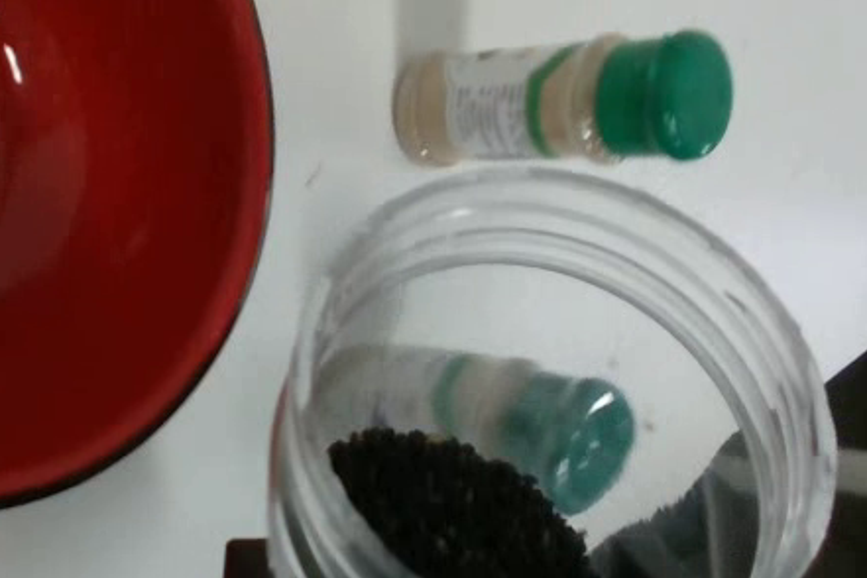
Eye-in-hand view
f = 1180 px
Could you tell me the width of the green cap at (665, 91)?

It measures about 39 millimeters.

